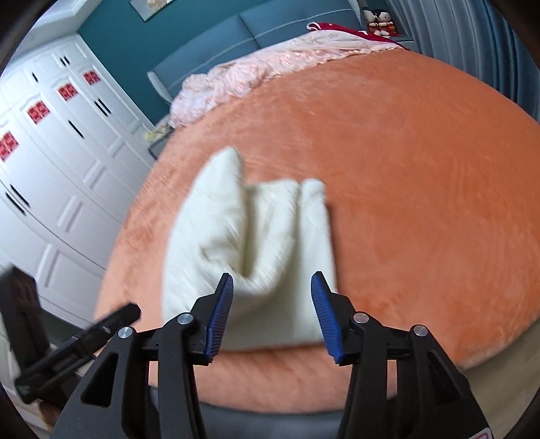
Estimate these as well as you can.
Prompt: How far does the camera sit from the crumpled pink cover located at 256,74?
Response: That's 42.0 inches.

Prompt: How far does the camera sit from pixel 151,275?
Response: That's 19.1 inches.

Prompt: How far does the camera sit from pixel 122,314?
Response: That's 5.1 inches.

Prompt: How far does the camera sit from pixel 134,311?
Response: That's 5.5 inches.

